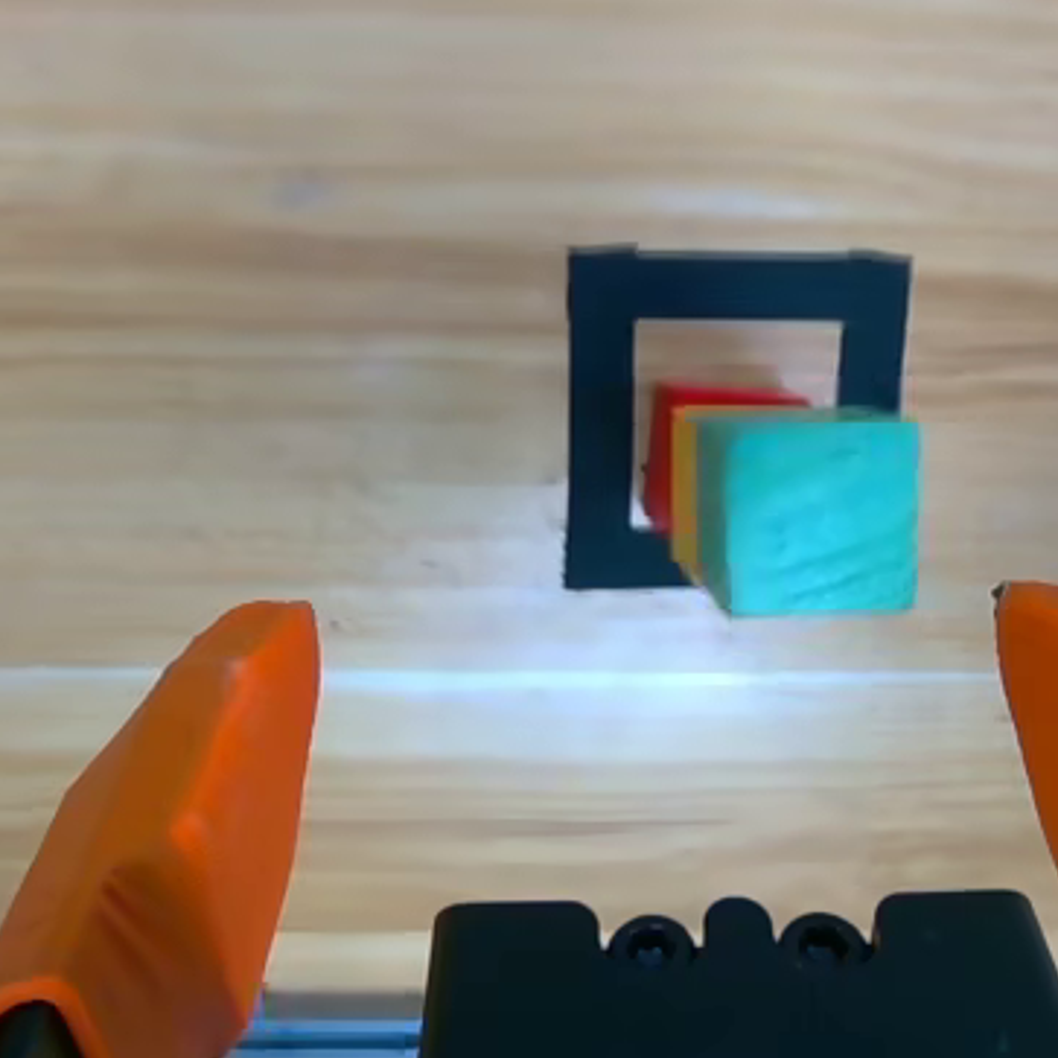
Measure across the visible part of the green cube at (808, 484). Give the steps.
Actual span ≈ 4.2 cm
Opposite edges: (808, 409), (808, 613)
Span in the image = 613 − 409 = 204 px
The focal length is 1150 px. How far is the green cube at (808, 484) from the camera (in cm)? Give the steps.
Distance = focal length × actual span ÷ span in the image = 1150 × 4.2 ÷ 204 = 23.7 cm
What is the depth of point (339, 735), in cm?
36.7
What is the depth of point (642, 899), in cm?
38.5
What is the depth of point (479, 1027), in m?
0.072
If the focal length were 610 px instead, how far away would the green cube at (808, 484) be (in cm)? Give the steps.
Distance = focal length × actual span ÷ span in the image = 610 × 4.2 ÷ 204 = 12.6 cm
